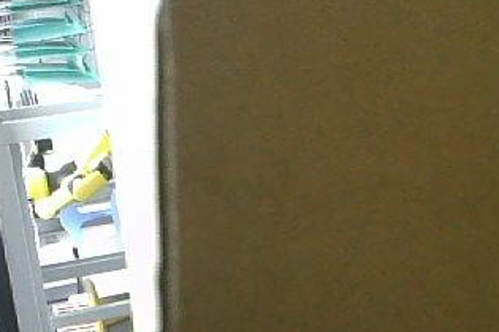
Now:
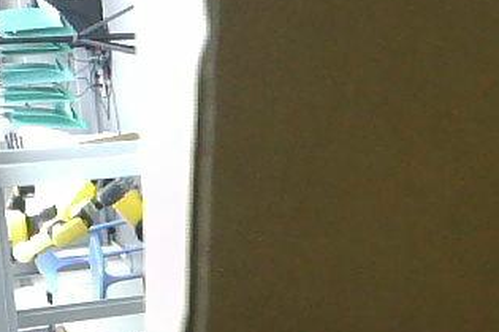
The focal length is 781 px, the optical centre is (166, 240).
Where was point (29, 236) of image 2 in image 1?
[50, 192]
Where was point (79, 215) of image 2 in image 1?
[98, 169]
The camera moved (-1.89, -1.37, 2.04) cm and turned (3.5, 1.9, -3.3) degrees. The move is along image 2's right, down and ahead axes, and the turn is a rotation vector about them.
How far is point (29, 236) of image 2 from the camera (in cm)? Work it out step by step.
Match in image 1: (50, 192)
Lens distortion: small
With the camera's turn undone = (50, 192) rotated by (-3.5, -1.9, 3.3) degrees = (25, 232)
Shift in x = 25 - 29 = -4 px, too small to triangulate
Estimated depth ≈ 358.0 cm
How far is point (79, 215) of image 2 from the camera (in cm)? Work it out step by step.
Match in image 1: (98, 169)
Lens distortion: small
With the camera's turn undone = (98, 169) rotated by (-3.5, -1.9, 3.3) degrees = (75, 212)
Shift in x = 75 - 79 = -4 px, too small to triangulate
Estimated depth ≈ 364.4 cm
